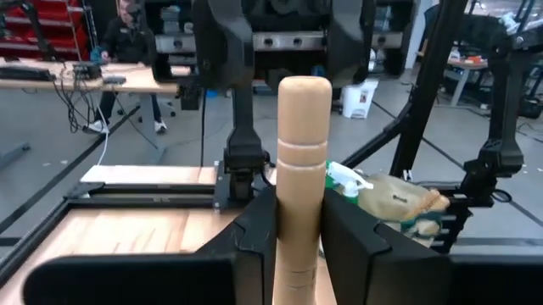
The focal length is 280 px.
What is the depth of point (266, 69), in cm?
20.1
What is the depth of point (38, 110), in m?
3.193
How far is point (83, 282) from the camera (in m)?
0.036
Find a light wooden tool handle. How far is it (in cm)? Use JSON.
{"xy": [304, 90], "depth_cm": 8.1}
